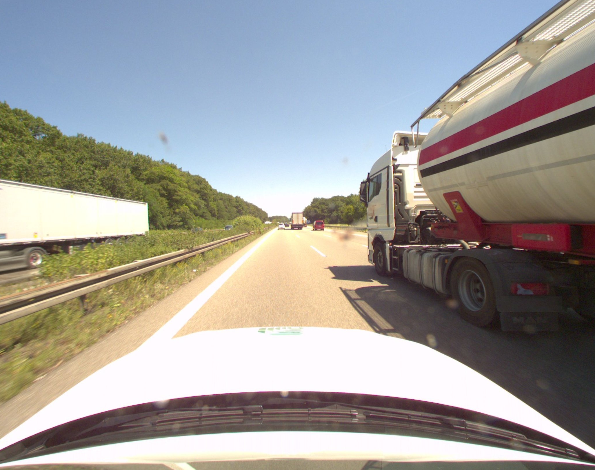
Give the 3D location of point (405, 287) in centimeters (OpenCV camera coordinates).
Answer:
(239, 117, 663)

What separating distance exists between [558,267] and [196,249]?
9876mm

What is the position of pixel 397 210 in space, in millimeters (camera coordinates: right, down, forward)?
(2357, -595, 6912)

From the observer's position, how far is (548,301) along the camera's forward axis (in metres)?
3.22

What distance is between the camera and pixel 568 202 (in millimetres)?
3269

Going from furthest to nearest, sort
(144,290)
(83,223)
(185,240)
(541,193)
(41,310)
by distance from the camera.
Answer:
1. (83,223)
2. (185,240)
3. (144,290)
4. (41,310)
5. (541,193)

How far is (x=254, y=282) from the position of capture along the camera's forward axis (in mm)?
7176

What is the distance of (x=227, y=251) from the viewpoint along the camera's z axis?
14.0 meters

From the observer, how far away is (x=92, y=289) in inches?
177

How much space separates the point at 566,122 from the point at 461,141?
1626 mm

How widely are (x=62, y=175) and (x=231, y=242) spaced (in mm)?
40389

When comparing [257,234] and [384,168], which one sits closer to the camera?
[384,168]

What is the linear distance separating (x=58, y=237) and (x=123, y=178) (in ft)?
144

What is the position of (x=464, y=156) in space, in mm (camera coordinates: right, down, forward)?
(2486, -1178, 4377)

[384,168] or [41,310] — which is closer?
[41,310]

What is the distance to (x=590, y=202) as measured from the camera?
3054 millimetres

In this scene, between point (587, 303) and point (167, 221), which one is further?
point (167, 221)

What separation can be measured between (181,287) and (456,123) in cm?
641

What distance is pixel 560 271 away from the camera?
3027 mm

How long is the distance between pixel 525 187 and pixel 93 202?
66.5ft

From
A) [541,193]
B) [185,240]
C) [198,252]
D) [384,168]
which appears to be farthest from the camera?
[198,252]

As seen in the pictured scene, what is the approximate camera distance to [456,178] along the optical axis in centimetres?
464

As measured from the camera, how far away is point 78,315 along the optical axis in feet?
12.6
